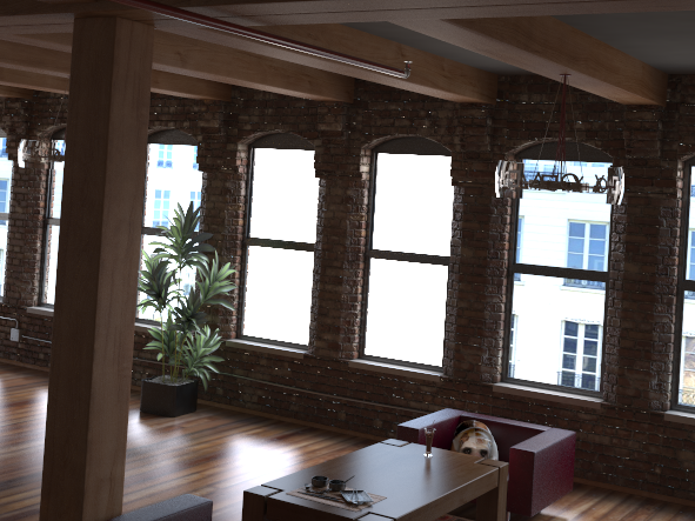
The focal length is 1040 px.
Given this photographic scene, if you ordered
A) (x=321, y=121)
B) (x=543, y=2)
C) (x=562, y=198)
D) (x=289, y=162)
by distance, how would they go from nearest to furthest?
(x=543, y=2), (x=562, y=198), (x=321, y=121), (x=289, y=162)

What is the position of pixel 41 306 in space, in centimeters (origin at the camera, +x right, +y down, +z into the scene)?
(-360, 53, 1232)

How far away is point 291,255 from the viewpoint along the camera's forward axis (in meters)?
10.5

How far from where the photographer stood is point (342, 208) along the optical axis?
997 centimetres

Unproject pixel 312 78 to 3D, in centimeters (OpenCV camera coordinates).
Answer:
(-32, -163, 920)

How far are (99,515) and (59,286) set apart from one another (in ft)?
3.79

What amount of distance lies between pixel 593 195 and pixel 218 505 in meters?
3.46

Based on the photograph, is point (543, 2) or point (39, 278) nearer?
point (543, 2)

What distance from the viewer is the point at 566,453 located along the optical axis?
7.83m

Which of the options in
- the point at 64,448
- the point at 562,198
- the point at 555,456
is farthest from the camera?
the point at 555,456

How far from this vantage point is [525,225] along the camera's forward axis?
9238mm

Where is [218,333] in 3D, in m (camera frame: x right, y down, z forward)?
(-1.33, 0.74, 10.79)

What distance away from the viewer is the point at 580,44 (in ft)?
21.3

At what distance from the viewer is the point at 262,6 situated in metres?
4.50

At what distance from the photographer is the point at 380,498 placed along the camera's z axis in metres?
6.10

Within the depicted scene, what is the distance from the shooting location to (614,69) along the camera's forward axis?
7.11 metres

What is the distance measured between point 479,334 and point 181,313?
2.90m

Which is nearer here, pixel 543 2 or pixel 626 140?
pixel 543 2

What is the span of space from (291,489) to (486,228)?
3.79m

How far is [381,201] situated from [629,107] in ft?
8.67

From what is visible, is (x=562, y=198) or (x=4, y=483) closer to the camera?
(x=562, y=198)

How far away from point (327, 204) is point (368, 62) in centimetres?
416

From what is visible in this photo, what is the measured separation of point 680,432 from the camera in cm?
842
